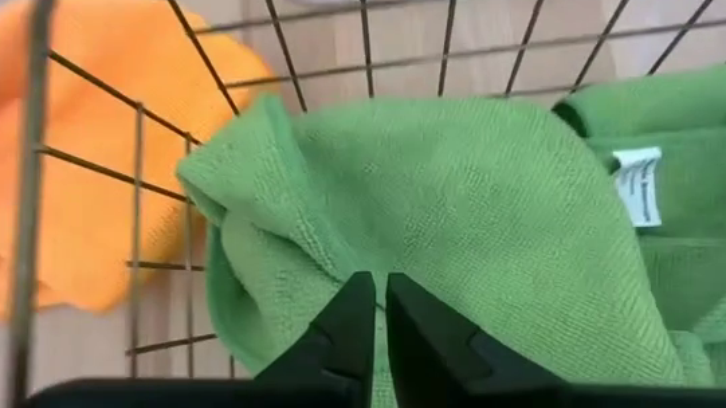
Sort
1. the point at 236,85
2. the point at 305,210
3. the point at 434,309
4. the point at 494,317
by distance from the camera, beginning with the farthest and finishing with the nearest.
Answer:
1. the point at 236,85
2. the point at 494,317
3. the point at 305,210
4. the point at 434,309

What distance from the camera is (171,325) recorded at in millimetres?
207

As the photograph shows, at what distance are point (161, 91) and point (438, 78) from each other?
0.133 metres

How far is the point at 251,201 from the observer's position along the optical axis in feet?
0.401

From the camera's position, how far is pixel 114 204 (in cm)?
17.2

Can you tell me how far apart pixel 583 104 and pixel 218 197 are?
14.2 centimetres

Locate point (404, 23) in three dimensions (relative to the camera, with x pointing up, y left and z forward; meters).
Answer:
(0.096, -0.022, 0.234)

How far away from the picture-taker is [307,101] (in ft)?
0.745

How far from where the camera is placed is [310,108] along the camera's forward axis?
0.742 ft

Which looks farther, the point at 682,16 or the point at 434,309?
the point at 682,16

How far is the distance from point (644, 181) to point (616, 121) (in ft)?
0.086

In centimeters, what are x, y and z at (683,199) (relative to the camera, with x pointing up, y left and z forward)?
(0.2, -12.3, 17.1)

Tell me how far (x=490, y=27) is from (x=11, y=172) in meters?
0.232

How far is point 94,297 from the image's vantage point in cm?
16.8

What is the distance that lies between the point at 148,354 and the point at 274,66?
16.0 centimetres

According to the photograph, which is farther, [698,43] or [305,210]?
[698,43]

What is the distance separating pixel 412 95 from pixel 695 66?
13.9 centimetres

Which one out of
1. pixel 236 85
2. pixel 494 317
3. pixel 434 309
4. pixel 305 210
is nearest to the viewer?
pixel 434 309

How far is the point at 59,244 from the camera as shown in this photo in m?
0.166

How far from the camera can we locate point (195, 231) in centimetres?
19.9

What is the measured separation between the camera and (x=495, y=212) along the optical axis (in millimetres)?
155

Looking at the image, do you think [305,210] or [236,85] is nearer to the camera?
[305,210]

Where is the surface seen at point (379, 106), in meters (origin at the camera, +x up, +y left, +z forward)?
(0.034, -0.005, 0.154)
